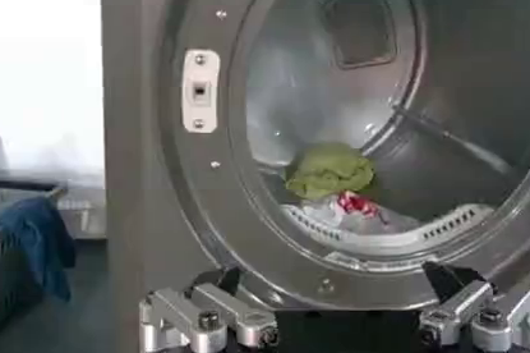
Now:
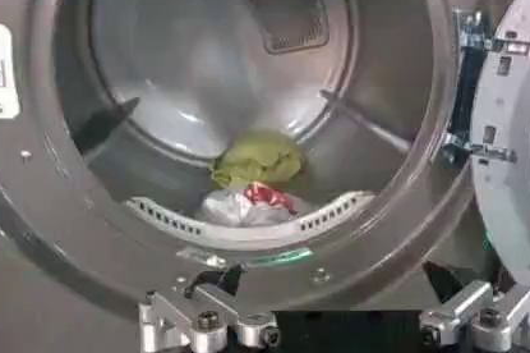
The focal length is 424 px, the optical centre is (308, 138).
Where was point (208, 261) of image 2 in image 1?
[350, 265]
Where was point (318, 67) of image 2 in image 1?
[384, 83]
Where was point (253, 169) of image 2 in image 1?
[328, 179]
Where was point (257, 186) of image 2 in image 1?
[349, 195]
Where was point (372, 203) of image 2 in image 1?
[492, 216]
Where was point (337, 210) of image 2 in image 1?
[456, 221]
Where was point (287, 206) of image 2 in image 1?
[379, 215]
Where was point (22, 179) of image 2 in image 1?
[210, 187]
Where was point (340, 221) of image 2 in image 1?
[461, 232]
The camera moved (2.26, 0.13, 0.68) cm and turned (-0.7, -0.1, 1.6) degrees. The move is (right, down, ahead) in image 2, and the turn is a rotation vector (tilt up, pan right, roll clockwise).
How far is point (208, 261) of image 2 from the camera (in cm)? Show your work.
Same point in image 1: (350, 265)
Lens distortion: small
Corrected for the turn = (350, 265) rotated by (0.7, 0.1, -1.6) degrees = (354, 258)
Disparity in x = 354 - 208 = 146 px
Pixels from centre = 354 - 308 = 46 px
Depth = (focal length × move right - pixels from centre × move ahead) / disparity = (424 × 2.26 - 46 × 0.68) / 146 = (958.24 - 31.28) / 146 = 926.96 / 146 = 6.3 cm
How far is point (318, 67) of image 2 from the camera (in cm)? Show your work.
Same point in image 1: (384, 83)
Lens distortion: small
Corrected for the turn = (384, 83) rotated by (0.7, 0.1, -1.6) degrees = (383, 76)
Disparity in x = 383 - 318 = 65 px
Pixels from centre = 383 - 308 = 75 px
Depth = (focal length × move right - pixels from centre × move ahead) / disparity = (424 × 2.26 - 75 × 0.68) / 65 = (958.24 - 51) / 65 = 907.24 / 65 = 14.0 cm
